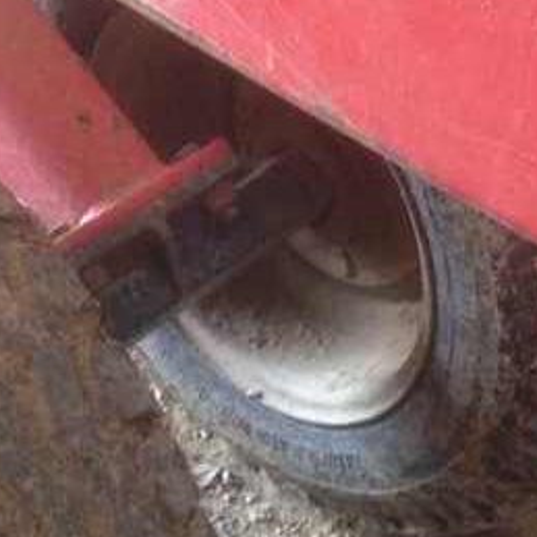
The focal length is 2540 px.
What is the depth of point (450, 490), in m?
2.201
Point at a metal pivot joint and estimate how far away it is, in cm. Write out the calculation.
Position in the image: (198, 239)
Endpoints: (96, 297), (318, 171)
Apparent size = √((318 − 96)² + (297 − 171)²) = 255 px
True size ≈ 19.4 cm
Depth = focal length × true size / apparent size = 2540 × 19.4 / 255 = 193.2 cm
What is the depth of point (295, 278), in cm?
234.7
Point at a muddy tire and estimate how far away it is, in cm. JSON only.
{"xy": [471, 390], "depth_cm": 209.4}
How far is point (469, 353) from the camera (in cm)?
207.1
